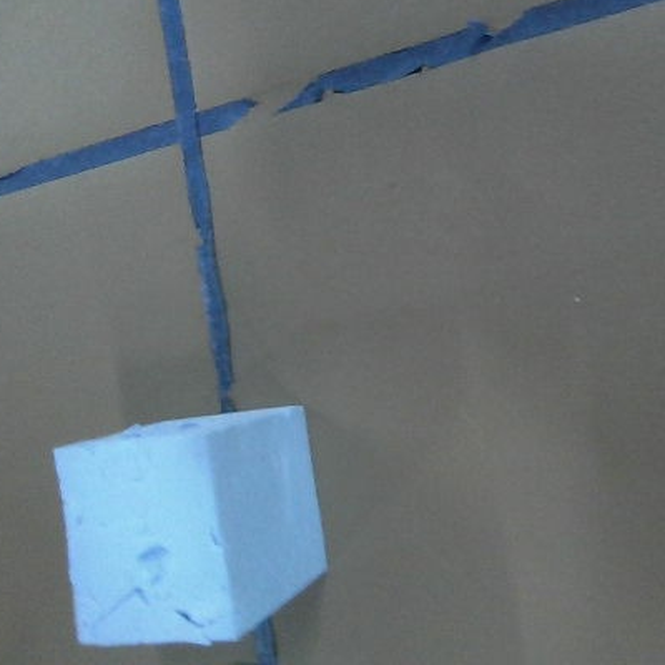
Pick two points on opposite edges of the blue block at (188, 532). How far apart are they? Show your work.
Real size ≈ 8.3 cm
Opposite edges: (69, 548), (320, 515)
Apparent size = √((320 - 69)² + (548 - 515)²) = 253 px
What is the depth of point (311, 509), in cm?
27.8
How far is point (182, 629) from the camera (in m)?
0.226
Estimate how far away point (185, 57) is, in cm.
30.8
